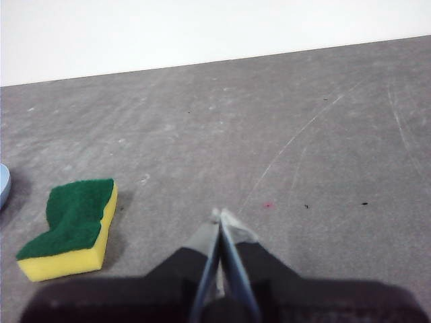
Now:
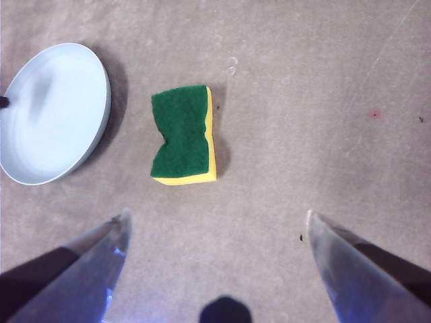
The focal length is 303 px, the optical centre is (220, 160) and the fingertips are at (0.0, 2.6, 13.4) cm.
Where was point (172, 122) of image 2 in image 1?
[66, 206]
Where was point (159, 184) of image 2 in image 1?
[25, 277]
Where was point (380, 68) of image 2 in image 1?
[269, 177]
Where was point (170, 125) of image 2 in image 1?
[62, 210]
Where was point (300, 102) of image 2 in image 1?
[203, 200]
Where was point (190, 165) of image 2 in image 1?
[73, 239]
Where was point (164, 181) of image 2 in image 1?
[32, 269]
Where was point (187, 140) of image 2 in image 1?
[77, 219]
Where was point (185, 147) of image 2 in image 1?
[73, 224]
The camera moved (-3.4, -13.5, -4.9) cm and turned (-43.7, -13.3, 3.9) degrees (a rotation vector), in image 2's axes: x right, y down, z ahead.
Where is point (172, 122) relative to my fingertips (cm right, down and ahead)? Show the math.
Match in image 1: (66, 206)
Lens distortion: small
Without the rotation = (66, 206) rotated by (43.7, 13.3, -3.9) degrees = (125, -35)
Disparity in y = -35 - 122 = -157 px
Pixels from centre = -35 - 160 = -195 px
Depth = (focal length * move down - pixels from centre * move ahead) / disparity = (303 * (-13.5) - (-195) * (-4.9)) / (-157) = (-4090.5 - 955.5) / (-157) = -5046 / (-157) = 32.1 cm
Right of the camera = (x - centre x) * depth / focal length = (172 - 220) * 32.1 / 303 = -5.1 cm
Down from the camera = (y - centre y) * depth / focal length = (122 - 160) * 32.1 / 303 = -4.0 cm
Offset = (right, down, depth) - fingertips = (-5.1, -4.0, 32.1) - (0.0, 2.6, 13.4) = (-5.1, -6.6, 18.7) cm
Would the fingertips close on that exact spot? no
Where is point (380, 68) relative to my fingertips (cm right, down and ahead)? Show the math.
Match in image 1: (269, 177)
Lens distortion: small
Without the rotation = (269, 177) rotated by (43.7, 13.3, -3.9) degrees = (371, -120)
Disparity in y = -120 - 68 = -188 px
Pixels from centre = -120 - 160 = -280 px
Depth = (focal length * move down - pixels from centre * move ahead) / disparity = (303 * (-13.5) - (-280) * (-4.9)) / (-188) = (-4090.5 - 1372) / (-188) = -5462.5 / (-188) = 29.1 cm
Right of the camera = (x - centre x) * depth / focal length = (380 - 220) * 29.1 / 303 = 15.4 cm
Down from the camera = (y - centre y) * depth / focal length = (68 - 160) * 29.1 / 303 = -8.8 cm
Offset = (right, down, depth) - fingertips = (15.4, -8.8, 29.1) - (0.0, 2.6, 13.4) = (15.4, -11.4, 15.7) cm
Would the fingertips close on that exact spot? no
